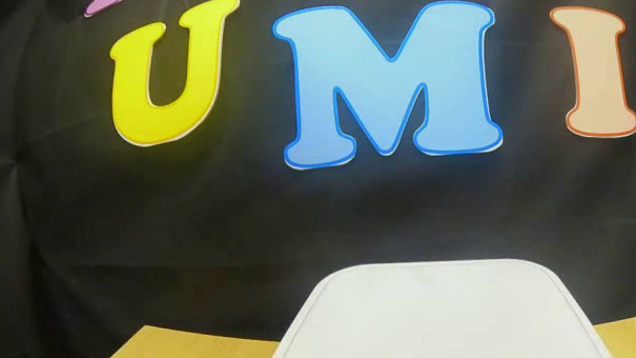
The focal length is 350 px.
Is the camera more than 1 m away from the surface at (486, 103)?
nope
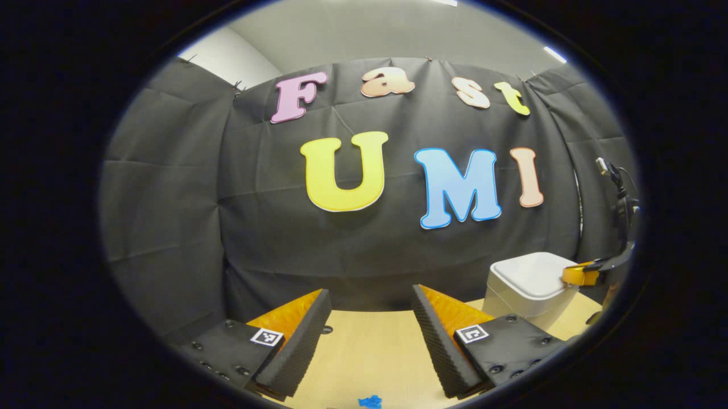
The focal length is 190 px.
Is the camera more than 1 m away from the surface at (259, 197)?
nope
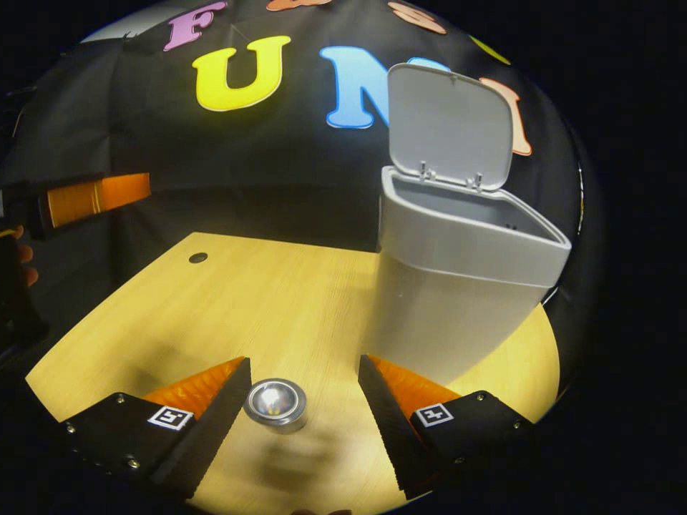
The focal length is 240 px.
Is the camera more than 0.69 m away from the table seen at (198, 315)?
nope
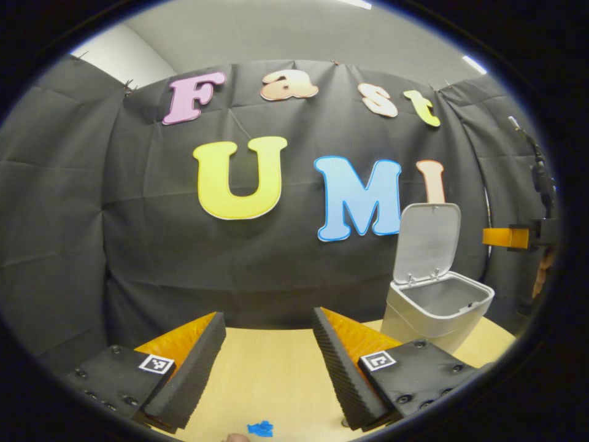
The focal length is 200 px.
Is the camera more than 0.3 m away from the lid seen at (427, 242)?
yep
